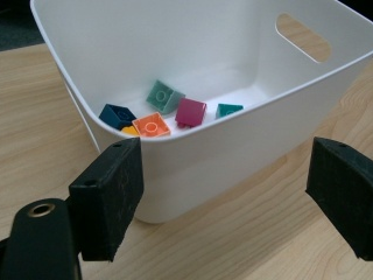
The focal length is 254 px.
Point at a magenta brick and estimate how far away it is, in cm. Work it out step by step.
Pixel: (190, 111)
Edges: (178, 111), (202, 117)
Span in pixels = √((202 − 178)² + (117 − 111)²) = 25 px
Actual span ≈ 3.0 cm
Distance from the camera = focal length × actual span ÷ span in pixels = 254 × 3.0 ÷ 25 = 30.5 cm
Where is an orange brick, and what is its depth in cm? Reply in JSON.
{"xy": [150, 125], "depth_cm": 27.8}
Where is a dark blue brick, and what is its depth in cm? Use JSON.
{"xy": [117, 116], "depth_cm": 27.6}
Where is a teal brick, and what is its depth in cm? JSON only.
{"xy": [165, 97], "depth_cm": 31.0}
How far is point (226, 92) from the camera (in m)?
0.360
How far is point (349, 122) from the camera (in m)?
0.368
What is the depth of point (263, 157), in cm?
25.1
